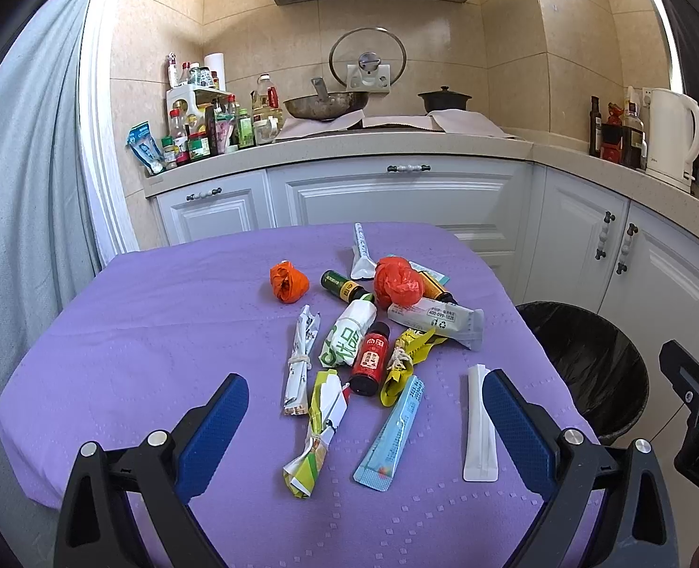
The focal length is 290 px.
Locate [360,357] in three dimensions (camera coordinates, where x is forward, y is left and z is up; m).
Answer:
(0.219, -0.008, -0.057)

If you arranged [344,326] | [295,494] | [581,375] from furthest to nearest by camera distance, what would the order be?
[581,375] → [344,326] → [295,494]

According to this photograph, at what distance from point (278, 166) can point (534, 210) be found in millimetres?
774

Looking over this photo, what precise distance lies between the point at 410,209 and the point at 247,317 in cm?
61.7

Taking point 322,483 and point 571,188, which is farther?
point 571,188

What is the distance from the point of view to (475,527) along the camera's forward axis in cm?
10.9

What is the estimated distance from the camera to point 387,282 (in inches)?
10.45

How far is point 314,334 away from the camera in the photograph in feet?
0.886

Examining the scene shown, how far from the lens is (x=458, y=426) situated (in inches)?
6.89

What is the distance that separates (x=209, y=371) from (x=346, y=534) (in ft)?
0.616

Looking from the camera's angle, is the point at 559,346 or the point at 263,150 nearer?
the point at 559,346

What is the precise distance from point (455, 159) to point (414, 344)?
67.3cm

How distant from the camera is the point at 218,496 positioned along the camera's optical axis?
13.7 centimetres

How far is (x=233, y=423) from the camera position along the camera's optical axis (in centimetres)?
9.5

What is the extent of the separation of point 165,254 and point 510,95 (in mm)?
1309

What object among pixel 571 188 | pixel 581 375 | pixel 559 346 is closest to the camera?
pixel 581 375

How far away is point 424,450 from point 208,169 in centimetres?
82.8

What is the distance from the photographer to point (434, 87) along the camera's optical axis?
104.4cm

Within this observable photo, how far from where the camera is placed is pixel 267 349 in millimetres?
265

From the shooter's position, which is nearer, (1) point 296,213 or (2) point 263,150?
(2) point 263,150

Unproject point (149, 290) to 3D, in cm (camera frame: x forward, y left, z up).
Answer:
(39.2, 32.8, -0.7)

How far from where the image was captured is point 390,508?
13.1 cm

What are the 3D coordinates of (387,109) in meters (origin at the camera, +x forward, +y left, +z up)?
(1.107, -0.157, 0.773)
